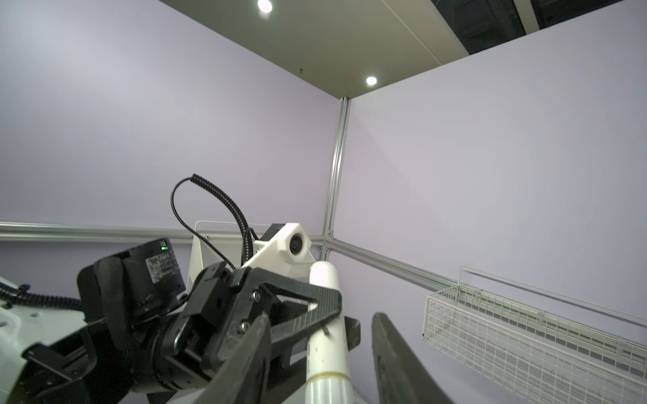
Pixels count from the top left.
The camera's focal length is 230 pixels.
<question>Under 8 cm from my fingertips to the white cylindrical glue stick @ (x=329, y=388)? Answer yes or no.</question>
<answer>Yes</answer>
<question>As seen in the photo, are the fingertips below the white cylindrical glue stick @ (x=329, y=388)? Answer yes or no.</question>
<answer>No</answer>
